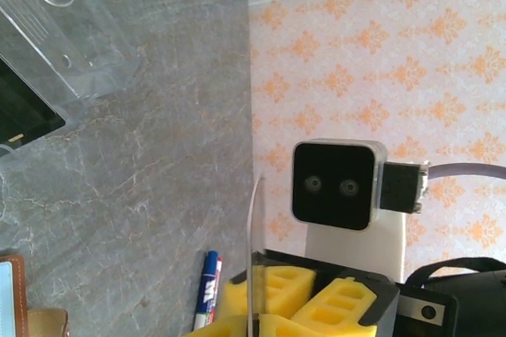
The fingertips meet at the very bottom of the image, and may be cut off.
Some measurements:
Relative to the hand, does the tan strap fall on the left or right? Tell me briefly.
Confirmed: left.

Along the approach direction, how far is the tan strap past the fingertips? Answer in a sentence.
The tan strap is 4.7 inches ahead.

